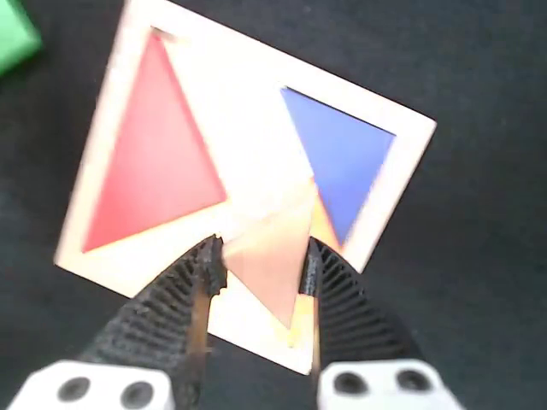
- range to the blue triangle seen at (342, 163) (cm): 15
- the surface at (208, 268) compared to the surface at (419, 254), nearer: surface at (208, 268)
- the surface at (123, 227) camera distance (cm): 16
